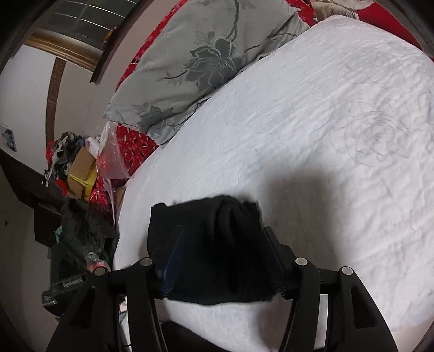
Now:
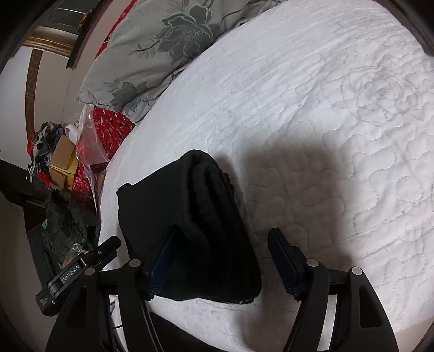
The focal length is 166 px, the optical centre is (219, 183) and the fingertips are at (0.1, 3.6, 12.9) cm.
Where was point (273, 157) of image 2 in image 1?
[290, 191]
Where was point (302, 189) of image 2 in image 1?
[311, 216]
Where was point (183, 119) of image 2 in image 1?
[213, 151]
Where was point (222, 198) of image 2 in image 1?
[245, 223]
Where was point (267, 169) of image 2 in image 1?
[285, 200]
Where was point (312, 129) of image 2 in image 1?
[320, 171]
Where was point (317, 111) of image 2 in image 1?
[325, 156]
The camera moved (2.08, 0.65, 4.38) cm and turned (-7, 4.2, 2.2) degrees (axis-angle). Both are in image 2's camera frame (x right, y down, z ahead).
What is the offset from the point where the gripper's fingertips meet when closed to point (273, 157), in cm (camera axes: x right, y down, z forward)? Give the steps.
Match in image 1: (290, 191)
Lens distortion: too large to triangulate
Estimated depth ≈ 13.1 cm
Right of the camera ≈ 4.5 cm
Down from the camera ≈ -2.2 cm
From the fingertips = (right, down, depth) - fingertips = (4.5, -2.2, 13.1) - (0.1, 3.6, 12.9) = (4.4, -5.8, 0.2) cm
Between the fingers? no
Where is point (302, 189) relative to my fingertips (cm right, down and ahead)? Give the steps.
Match in image 1: (311, 216)
Lens distortion: too large to triangulate
Estimated depth ≈ 11.0 cm
Right of the camera ≈ 6.0 cm
Down from the camera ≈ 0.4 cm
From the fingertips = (right, down, depth) - fingertips = (6.0, 0.4, 11.0) - (0.1, 3.6, 12.9) = (5.9, -3.2, -1.9) cm
Between the fingers? no
